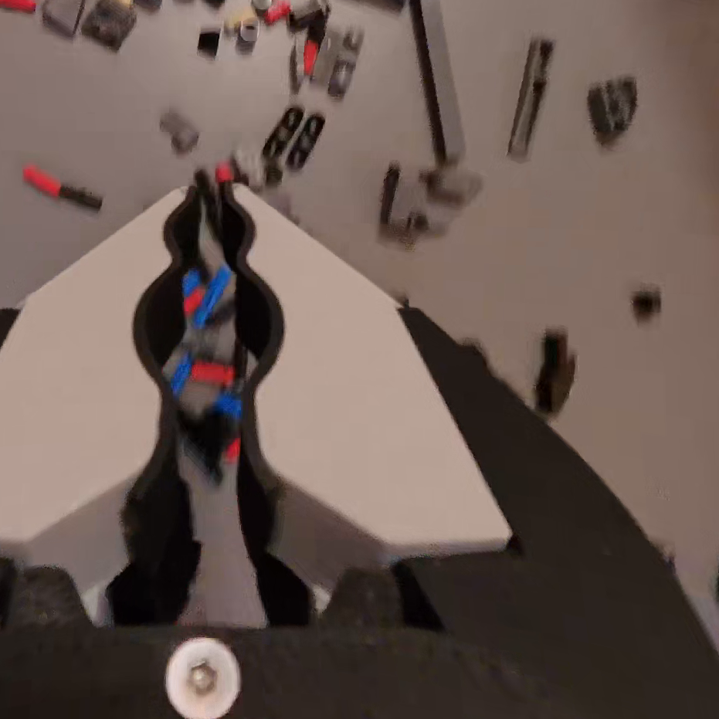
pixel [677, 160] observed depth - 27.9 centimetres
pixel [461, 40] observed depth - 24.9 centimetres
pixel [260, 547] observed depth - 23.5 centimetres
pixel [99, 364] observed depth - 7.9 centimetres
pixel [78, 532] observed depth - 6.4 centimetres
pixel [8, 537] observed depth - 6.1 centimetres
